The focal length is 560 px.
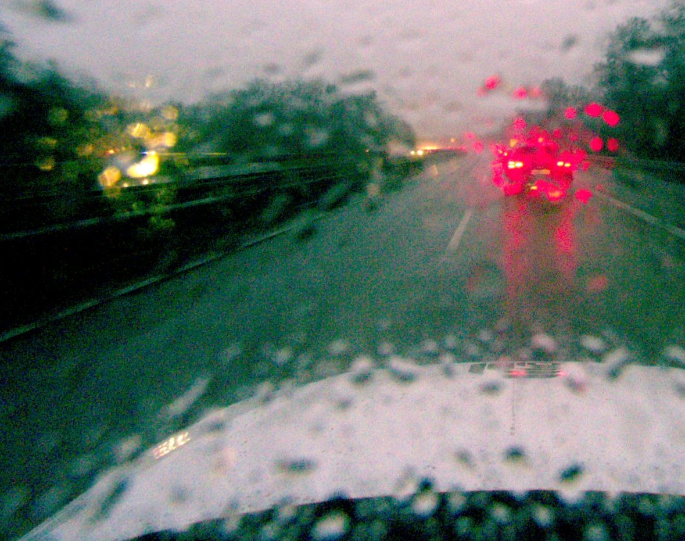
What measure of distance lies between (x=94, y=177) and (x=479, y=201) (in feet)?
25.1

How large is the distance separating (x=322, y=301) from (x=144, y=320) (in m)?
1.57

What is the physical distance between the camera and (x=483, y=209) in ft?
43.8

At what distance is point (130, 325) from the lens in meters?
6.09

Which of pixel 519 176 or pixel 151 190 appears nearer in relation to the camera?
pixel 151 190

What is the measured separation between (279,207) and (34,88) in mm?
46625

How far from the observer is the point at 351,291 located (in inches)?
254

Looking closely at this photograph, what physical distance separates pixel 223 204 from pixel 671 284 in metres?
10.7

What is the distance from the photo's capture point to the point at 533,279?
6.24 m

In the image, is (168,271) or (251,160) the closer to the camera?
(168,271)

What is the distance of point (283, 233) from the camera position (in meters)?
11.5

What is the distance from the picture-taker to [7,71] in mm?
41814

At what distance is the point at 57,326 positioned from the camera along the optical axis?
6.38 metres

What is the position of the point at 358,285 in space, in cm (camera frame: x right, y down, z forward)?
(22, 16, 670)

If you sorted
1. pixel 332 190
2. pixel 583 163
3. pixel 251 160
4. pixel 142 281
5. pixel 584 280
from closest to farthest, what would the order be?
pixel 584 280, pixel 142 281, pixel 583 163, pixel 251 160, pixel 332 190

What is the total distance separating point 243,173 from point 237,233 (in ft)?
12.4

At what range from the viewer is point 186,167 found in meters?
12.5

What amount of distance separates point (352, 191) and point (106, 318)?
570 inches

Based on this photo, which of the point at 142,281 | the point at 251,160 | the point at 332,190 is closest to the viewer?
the point at 142,281

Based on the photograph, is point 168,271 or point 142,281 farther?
point 168,271

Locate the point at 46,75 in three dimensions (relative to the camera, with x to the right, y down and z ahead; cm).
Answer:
(-2449, -1689, 5511)

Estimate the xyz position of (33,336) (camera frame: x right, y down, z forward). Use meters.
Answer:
(-2.52, 0.47, 6.05)

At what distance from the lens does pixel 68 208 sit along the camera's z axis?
9.25 metres
